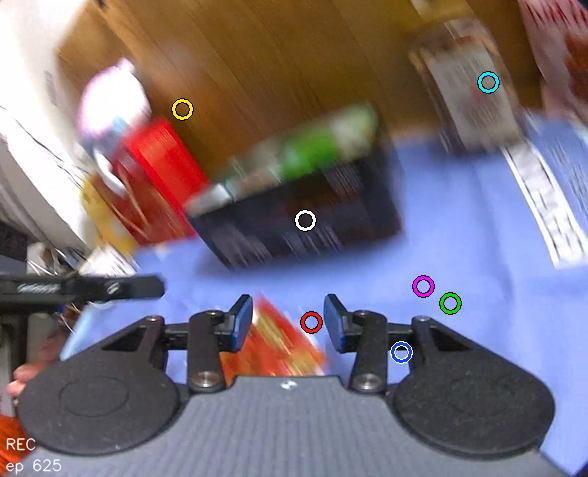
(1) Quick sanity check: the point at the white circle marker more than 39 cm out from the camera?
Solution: No.
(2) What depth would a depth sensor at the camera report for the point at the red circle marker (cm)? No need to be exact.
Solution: 19 cm.
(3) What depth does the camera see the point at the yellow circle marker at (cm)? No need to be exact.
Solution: 42 cm.
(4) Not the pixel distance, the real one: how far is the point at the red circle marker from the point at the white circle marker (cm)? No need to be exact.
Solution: 8 cm.
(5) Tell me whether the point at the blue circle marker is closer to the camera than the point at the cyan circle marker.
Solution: Yes.
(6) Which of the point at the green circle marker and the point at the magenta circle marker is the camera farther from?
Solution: The point at the magenta circle marker.
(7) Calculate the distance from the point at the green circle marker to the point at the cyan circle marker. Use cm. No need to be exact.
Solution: 20 cm.
